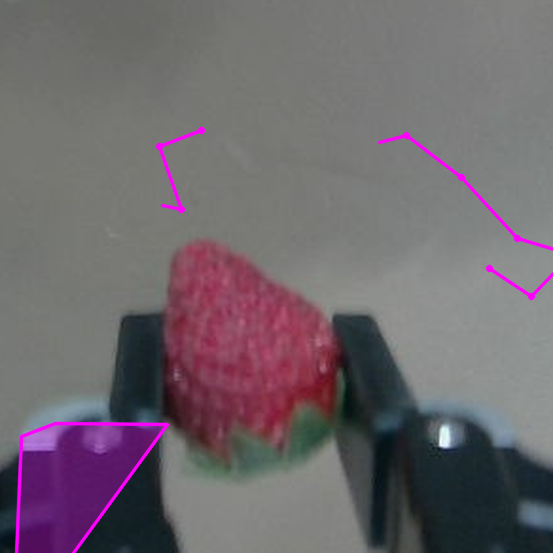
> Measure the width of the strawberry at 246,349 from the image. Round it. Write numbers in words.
three centimetres
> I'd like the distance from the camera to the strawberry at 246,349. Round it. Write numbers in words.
thirteen centimetres
